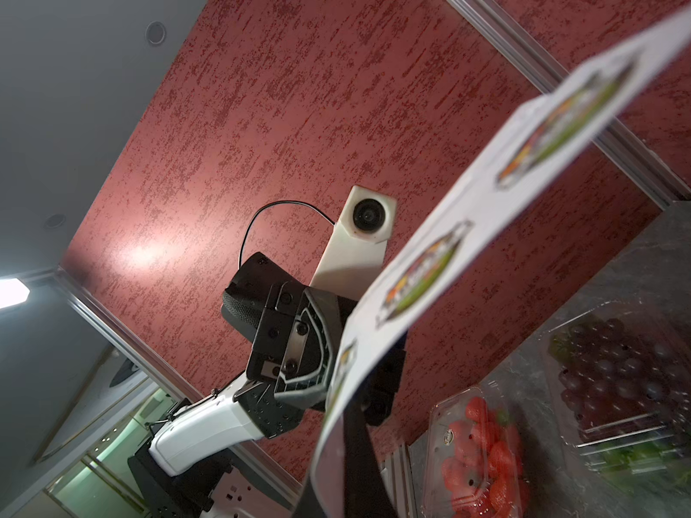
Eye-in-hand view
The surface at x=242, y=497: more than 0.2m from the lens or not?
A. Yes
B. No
A. Yes
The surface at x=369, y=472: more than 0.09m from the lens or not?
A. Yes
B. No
B. No
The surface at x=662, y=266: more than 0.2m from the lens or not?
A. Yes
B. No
A. Yes
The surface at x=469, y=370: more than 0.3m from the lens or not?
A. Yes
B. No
A. Yes
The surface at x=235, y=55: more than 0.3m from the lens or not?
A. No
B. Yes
B. Yes
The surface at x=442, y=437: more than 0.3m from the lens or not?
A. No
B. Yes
B. Yes
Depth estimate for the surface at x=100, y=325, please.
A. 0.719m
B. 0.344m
A. 0.719m
